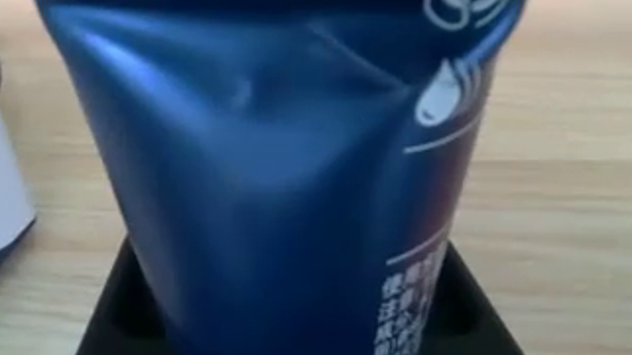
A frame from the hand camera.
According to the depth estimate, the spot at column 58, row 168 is 10 inches from the camera.
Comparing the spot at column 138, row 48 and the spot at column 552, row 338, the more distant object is the spot at column 552, row 338.
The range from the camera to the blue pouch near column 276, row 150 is 2 inches.
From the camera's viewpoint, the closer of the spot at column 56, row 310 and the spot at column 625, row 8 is the spot at column 56, row 310.
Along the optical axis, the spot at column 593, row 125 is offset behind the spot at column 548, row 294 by 3 inches.
